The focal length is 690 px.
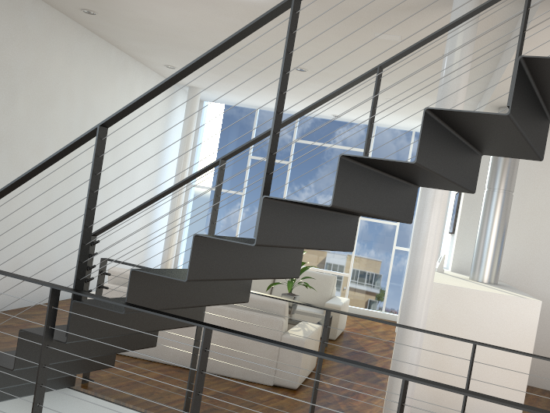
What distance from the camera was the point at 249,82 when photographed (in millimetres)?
7280

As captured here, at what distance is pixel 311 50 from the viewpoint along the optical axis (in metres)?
5.44

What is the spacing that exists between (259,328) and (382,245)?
458 centimetres

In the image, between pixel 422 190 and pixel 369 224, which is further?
pixel 369 224

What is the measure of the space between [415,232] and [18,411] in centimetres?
236

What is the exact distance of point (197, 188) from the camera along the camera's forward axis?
926 cm

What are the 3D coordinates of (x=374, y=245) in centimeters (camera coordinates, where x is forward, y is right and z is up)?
(878, 128, -49)

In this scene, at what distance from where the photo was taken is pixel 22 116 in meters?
5.34

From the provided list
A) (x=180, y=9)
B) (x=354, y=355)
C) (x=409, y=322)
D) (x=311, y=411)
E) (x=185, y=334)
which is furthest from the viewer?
(x=354, y=355)

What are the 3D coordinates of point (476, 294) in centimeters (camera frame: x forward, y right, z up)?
(424, 126, -55)

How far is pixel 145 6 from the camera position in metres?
5.02

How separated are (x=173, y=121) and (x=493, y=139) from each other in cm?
638

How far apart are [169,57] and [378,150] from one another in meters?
3.22

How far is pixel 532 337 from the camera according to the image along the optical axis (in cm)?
417

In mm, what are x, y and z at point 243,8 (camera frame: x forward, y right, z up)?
(4625, -203, 1301)

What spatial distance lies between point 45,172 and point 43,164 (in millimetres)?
3176

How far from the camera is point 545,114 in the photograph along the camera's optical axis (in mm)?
2605

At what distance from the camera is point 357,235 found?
880cm

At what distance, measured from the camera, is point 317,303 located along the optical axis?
6.99m

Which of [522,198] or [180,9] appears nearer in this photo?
[180,9]

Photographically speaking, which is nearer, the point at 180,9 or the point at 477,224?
the point at 180,9

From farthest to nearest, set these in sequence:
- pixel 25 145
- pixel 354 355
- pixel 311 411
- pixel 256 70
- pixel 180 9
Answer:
pixel 256 70
pixel 354 355
pixel 25 145
pixel 180 9
pixel 311 411

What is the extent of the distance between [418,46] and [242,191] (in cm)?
624
